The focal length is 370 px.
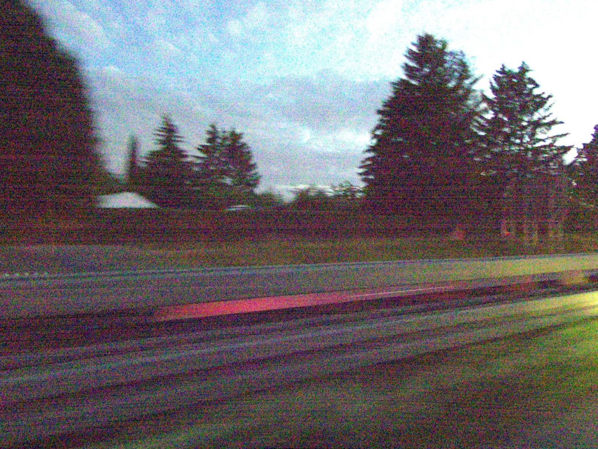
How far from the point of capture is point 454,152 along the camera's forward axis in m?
32.0

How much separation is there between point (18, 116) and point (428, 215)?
93.1 ft

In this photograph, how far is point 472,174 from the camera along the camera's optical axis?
104 ft

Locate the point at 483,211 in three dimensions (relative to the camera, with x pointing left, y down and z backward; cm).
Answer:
(-1803, -119, -3574)

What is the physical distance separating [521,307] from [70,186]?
1916cm

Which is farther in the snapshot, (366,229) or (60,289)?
(366,229)

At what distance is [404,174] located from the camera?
103ft

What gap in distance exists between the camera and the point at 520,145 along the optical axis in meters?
39.4

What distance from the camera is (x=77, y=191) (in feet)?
57.7

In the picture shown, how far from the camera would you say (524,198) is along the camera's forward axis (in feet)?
93.6

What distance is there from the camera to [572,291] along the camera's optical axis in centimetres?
497

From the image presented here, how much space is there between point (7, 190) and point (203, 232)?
29.6 ft

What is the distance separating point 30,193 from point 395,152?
2690 cm

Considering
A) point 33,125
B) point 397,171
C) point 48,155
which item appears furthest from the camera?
point 397,171

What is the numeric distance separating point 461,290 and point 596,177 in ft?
155

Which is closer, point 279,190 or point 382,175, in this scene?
point 382,175

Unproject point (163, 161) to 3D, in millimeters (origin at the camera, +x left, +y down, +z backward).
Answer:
(12131, -5401, -33347)

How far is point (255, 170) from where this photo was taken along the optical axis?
5554 cm

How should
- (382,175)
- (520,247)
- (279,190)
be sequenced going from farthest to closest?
(279,190)
(382,175)
(520,247)

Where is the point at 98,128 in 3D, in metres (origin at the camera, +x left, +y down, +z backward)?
(10.01, -4.58, -18.57)

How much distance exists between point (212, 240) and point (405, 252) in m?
11.5

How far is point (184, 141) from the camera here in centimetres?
3382
